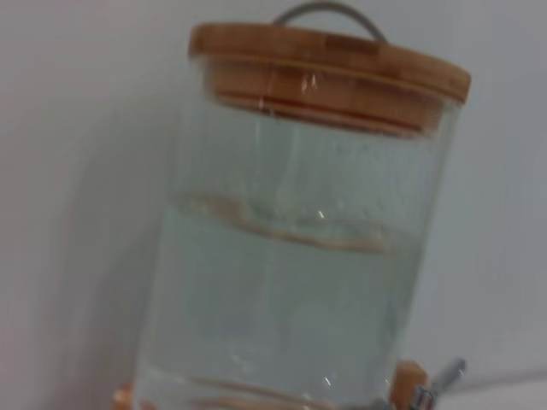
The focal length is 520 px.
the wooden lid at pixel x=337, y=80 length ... 12.5 centimeters
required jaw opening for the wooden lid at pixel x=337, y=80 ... 3.7 centimeters
